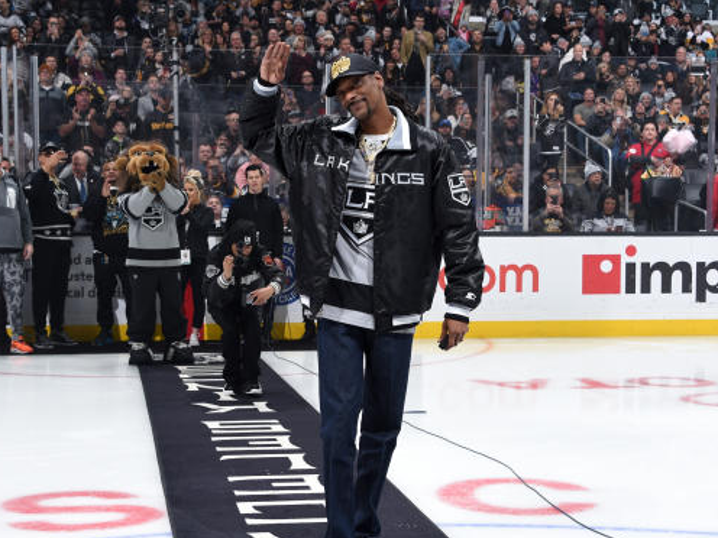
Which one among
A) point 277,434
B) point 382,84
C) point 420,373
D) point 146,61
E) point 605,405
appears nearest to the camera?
point 382,84

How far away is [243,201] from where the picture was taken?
8.21m

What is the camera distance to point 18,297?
9.85 metres

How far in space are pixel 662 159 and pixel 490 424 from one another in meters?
5.71

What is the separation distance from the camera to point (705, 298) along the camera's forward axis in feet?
38.6

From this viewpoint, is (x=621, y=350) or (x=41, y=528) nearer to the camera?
(x=41, y=528)

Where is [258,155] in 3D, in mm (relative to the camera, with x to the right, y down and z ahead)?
(-341, -385, 3851)

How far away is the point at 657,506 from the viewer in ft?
15.9

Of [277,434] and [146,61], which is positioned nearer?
[277,434]

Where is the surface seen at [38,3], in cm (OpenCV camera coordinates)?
(-462, -383, 1636)

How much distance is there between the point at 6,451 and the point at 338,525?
2.84 metres

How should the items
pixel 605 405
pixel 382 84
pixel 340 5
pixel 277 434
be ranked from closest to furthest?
1. pixel 382 84
2. pixel 277 434
3. pixel 605 405
4. pixel 340 5

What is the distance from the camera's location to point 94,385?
824 cm

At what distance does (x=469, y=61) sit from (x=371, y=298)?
7.87 m

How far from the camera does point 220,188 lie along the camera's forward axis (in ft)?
36.2

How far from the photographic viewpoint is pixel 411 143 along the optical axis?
375 centimetres

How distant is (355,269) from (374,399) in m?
0.44

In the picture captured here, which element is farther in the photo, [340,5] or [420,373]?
[340,5]

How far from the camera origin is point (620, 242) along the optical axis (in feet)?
38.1

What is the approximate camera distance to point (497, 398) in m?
7.80

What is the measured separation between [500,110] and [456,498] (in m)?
6.92

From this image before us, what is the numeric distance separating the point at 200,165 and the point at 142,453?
18.4ft

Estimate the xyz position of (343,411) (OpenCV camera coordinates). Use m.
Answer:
(-0.05, 0.46, 3.68)
